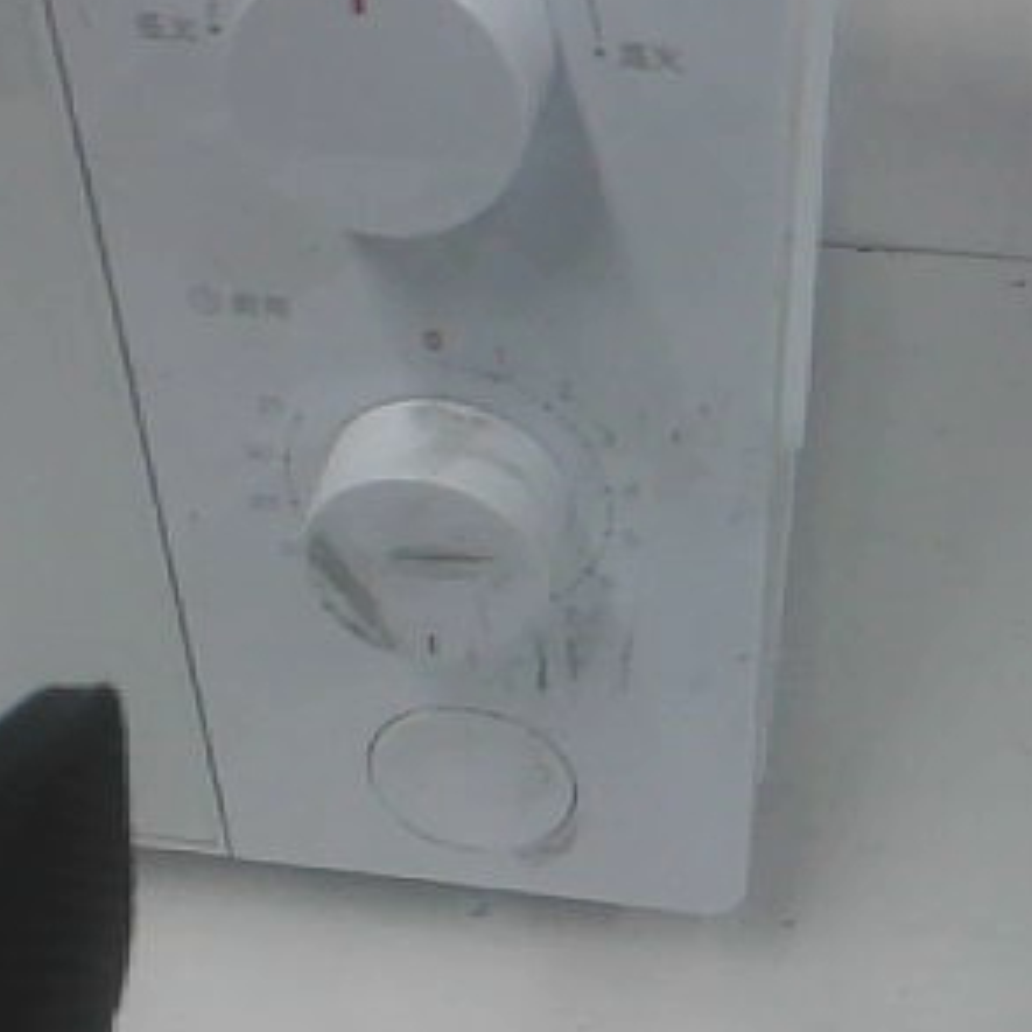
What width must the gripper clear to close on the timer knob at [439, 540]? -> That'd be about 3.6 cm.
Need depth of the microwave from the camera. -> The camera is 22.4 cm from the microwave.
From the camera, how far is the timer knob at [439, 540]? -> Somewhere near 24.0 cm.
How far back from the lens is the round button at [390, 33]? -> About 19.6 cm from the camera.
